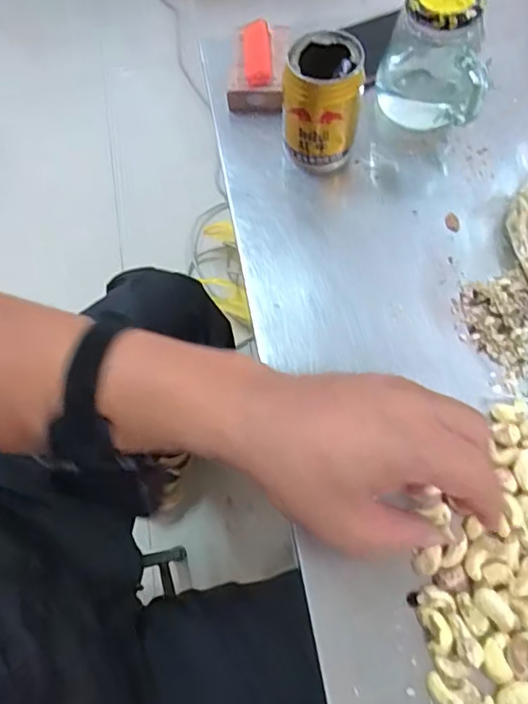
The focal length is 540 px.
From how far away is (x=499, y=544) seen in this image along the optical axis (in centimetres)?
34.6

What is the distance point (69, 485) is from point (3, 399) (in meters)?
0.084

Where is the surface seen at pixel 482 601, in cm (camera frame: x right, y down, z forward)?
(12.7, 14.5, 33.1)

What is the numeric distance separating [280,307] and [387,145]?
189 millimetres

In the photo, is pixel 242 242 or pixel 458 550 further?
pixel 242 242

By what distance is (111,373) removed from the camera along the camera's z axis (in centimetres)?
28.6

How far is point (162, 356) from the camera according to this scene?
0.982 ft

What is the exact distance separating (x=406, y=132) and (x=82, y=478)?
39.5 cm

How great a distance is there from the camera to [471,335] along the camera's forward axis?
16.07 inches

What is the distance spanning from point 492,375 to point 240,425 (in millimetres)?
211

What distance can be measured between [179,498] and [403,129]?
0.768 metres

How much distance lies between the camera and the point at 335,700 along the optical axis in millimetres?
331

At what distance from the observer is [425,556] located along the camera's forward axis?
0.345 m

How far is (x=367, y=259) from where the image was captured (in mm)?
445

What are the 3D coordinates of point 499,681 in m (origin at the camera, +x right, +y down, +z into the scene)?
(0.132, 0.184, 0.321)

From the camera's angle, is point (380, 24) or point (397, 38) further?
point (380, 24)

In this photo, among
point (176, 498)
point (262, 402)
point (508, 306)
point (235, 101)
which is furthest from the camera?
point (176, 498)

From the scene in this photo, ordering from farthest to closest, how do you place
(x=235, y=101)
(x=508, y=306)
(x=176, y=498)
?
(x=176, y=498) → (x=235, y=101) → (x=508, y=306)

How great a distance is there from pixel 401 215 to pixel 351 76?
119 millimetres

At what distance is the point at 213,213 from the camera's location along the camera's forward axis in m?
1.295

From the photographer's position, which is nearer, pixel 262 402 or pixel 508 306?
pixel 262 402

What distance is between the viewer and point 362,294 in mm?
432

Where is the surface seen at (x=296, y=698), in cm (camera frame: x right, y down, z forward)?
(2.2, 23.9, 39.4)
